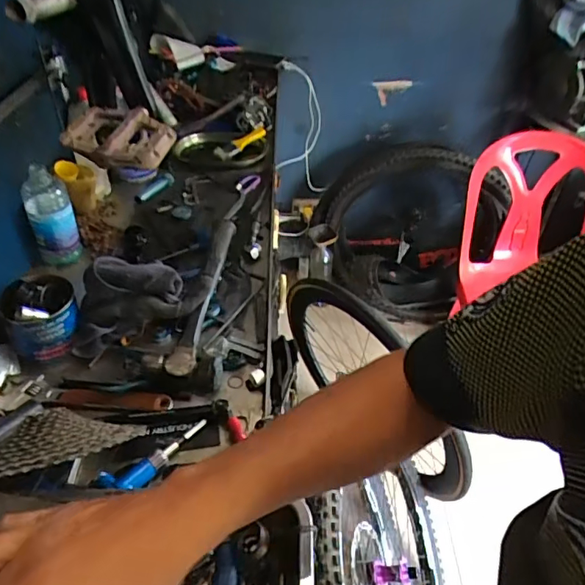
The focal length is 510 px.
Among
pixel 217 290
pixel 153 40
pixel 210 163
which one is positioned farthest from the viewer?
pixel 153 40

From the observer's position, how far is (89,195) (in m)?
1.013

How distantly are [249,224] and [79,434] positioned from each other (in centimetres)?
55.7

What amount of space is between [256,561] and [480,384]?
0.288 metres

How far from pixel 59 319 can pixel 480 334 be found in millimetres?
581

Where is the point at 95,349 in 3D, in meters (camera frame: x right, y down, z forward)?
(-0.287, 0.083, 0.743)

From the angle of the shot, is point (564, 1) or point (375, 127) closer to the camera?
point (564, 1)

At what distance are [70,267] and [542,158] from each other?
129.1cm

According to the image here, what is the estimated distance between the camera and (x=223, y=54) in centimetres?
167.5

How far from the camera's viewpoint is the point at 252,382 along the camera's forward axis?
0.710 metres

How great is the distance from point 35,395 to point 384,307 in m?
1.466

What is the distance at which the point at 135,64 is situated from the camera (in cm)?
58.9

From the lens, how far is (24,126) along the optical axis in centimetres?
86.6

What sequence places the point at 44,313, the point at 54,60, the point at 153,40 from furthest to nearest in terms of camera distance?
the point at 153,40 → the point at 54,60 → the point at 44,313

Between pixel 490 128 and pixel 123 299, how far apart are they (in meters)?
1.472

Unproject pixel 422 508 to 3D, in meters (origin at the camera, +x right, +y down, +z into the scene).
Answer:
(0.328, 0.547, 1.287)

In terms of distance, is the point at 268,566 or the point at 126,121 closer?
the point at 268,566

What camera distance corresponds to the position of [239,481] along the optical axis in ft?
1.083

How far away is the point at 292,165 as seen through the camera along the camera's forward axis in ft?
5.845

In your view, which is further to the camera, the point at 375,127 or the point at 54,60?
the point at 375,127

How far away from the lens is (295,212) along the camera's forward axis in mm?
2074

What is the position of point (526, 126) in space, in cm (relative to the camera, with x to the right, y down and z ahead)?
(74.9, -53.3, 163.1)

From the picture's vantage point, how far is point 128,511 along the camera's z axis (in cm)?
30.7
